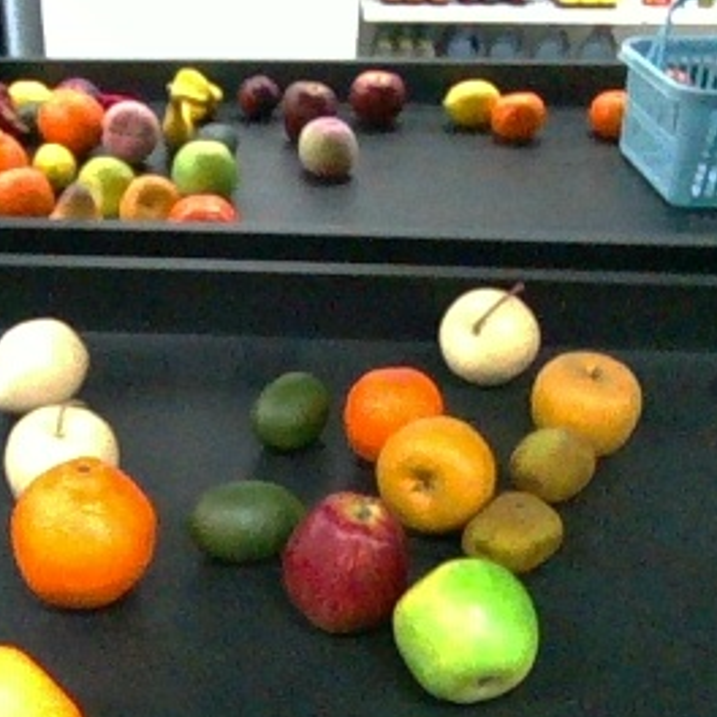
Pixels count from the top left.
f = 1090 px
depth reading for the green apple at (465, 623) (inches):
24.5
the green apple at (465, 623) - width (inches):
3.3
